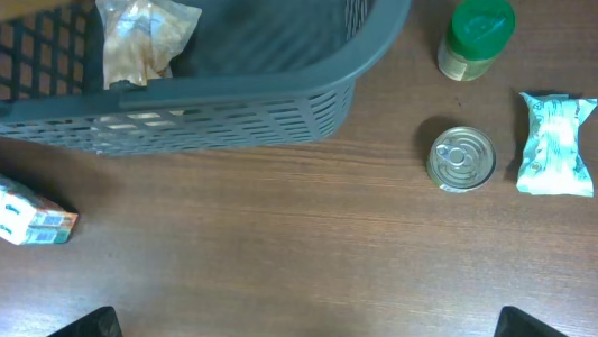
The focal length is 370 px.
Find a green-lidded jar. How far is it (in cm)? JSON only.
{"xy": [481, 28], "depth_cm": 38.9}
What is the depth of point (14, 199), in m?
0.453
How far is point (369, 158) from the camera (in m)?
0.475
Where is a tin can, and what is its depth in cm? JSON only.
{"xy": [461, 158], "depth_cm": 42.9}
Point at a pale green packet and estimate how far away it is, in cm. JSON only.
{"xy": [553, 174], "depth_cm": 41.5}
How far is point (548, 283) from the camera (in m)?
0.429
